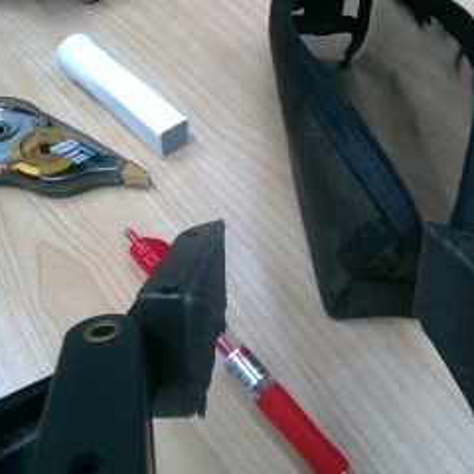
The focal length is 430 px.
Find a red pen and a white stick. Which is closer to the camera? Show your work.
Red pen: pixel (257, 380), depth ≈ 16.0 cm
White stick: pixel (123, 93), depth ≈ 22.7 cm
Compare the depths: 16.0 < 22.7
Answer: red pen
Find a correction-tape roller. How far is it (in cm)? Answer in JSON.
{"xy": [24, 149], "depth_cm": 20.5}
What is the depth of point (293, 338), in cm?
18.2
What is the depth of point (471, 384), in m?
0.08
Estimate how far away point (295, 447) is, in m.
0.15
